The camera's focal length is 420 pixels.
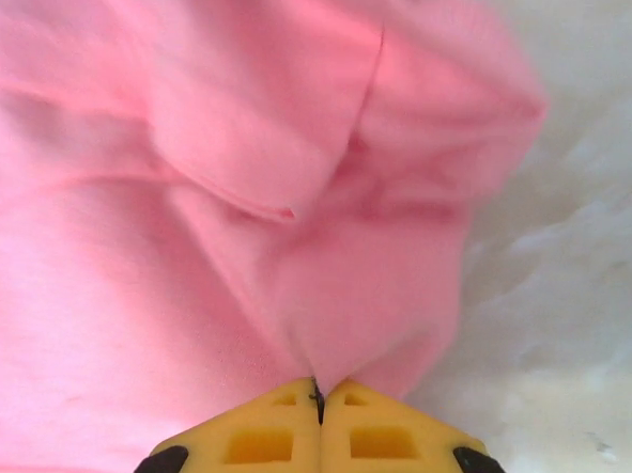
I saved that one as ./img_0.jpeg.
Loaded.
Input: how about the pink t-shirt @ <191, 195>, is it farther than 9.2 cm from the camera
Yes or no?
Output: yes
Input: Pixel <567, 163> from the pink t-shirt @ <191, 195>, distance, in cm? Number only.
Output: 12.4
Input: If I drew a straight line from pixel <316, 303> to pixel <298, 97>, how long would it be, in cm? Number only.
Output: 6.7
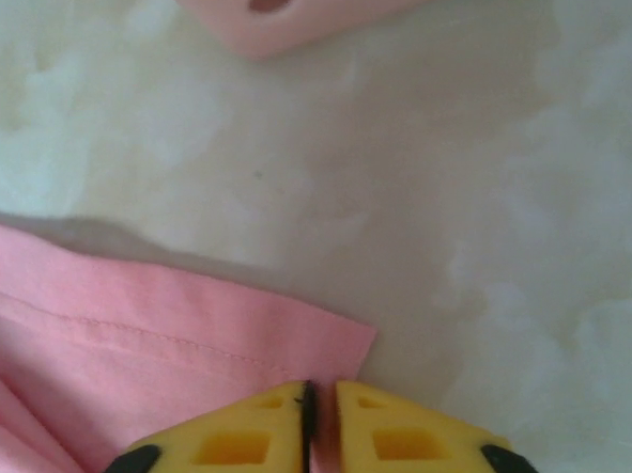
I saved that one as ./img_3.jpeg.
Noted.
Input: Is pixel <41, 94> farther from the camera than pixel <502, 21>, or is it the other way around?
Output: pixel <41, 94>
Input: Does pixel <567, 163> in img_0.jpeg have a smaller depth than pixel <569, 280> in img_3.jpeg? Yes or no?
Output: no
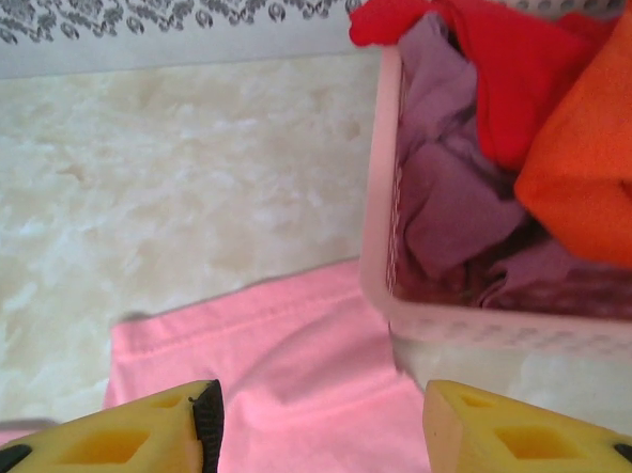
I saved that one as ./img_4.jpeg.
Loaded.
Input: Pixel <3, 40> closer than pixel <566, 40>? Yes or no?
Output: no
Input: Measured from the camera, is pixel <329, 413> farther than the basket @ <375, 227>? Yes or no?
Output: yes
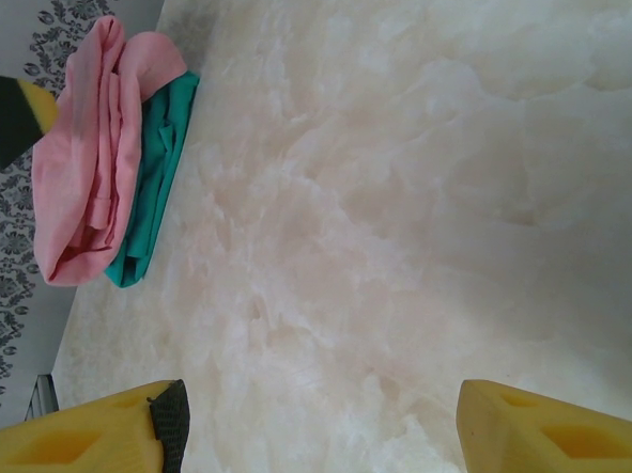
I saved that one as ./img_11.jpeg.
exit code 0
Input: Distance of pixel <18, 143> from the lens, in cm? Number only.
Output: 26.3
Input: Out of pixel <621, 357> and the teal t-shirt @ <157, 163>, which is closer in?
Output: pixel <621, 357>
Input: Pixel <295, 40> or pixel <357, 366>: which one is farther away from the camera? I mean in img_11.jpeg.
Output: pixel <295, 40>
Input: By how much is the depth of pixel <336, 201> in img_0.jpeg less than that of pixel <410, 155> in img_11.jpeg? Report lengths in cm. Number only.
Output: 3.4
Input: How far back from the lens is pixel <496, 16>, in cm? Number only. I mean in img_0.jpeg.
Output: 14.4
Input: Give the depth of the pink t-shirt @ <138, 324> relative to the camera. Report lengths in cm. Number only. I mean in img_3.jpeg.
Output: 10.4
